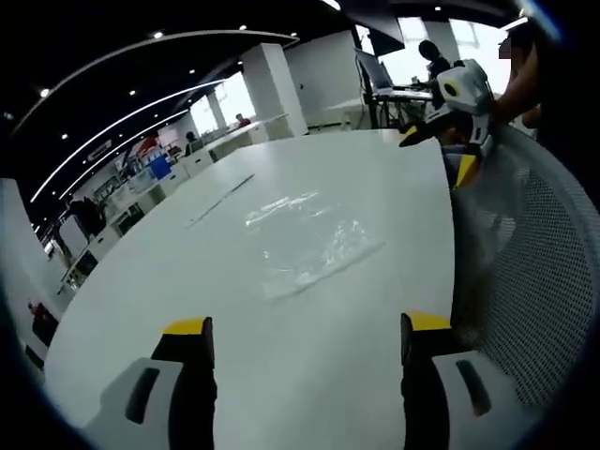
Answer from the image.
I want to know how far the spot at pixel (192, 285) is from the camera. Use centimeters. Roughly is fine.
30 cm
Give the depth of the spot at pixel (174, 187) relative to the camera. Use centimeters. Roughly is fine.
197 cm
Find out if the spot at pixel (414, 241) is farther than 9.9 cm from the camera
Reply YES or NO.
YES
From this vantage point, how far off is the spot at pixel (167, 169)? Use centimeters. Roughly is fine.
195 cm
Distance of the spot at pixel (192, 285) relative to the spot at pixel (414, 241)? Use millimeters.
364 mm
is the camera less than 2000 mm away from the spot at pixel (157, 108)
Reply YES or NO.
NO
